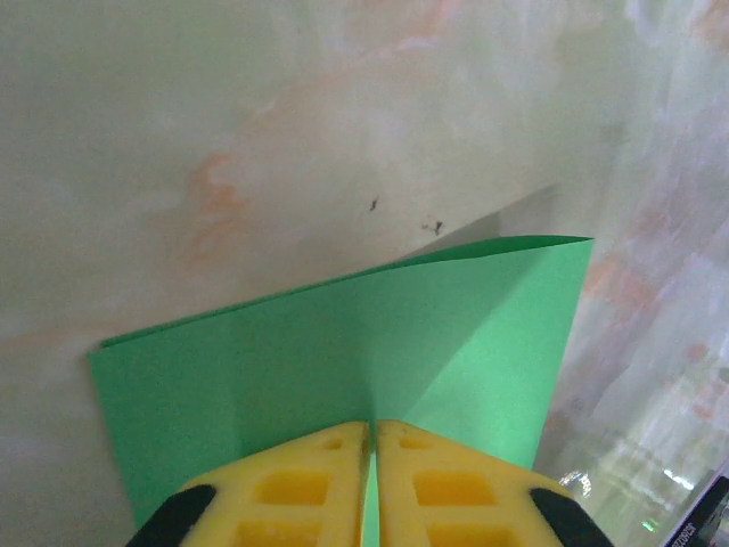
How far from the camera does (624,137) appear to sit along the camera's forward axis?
0.12 meters

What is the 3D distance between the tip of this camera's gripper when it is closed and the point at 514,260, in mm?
46

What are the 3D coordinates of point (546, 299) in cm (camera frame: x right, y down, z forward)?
(4.5, 0.6, 11.1)

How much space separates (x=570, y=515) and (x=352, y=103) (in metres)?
0.07

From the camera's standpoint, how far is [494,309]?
10.2 cm

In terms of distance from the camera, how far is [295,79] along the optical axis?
0.06 metres

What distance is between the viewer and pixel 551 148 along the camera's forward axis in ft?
0.33

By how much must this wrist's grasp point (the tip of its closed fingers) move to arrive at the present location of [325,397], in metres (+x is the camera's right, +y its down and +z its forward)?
(-0.008, -0.007, -0.012)

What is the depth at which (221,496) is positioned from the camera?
6.2 cm

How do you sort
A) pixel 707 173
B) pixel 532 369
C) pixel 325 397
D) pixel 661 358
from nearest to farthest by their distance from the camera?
pixel 325 397 → pixel 532 369 → pixel 707 173 → pixel 661 358

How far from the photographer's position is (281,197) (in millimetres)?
66

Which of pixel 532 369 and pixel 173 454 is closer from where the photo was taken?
pixel 173 454

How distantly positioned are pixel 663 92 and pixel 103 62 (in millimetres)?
139

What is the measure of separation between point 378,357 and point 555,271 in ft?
0.17

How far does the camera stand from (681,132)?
0.458 feet

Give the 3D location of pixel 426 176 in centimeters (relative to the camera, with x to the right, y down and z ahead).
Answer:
(1.1, -1.8, 8.2)

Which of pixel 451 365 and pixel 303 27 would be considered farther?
pixel 451 365

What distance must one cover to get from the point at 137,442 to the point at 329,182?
0.05 meters

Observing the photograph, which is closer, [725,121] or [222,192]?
[222,192]

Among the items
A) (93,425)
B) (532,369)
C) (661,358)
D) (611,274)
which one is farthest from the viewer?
(661,358)

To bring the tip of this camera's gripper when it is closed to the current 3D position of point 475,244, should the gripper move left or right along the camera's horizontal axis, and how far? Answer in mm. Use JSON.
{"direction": "right", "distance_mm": 23}

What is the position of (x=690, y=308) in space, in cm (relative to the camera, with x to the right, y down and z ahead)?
(14.8, 1.6, 20.1)

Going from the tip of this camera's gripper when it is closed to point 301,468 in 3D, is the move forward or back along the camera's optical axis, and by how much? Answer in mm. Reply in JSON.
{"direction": "back", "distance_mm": 24}

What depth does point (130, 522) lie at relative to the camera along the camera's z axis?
6.8cm

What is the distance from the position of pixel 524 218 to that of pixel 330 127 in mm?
57

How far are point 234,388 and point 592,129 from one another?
0.333 feet

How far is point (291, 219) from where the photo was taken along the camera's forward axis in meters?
0.07
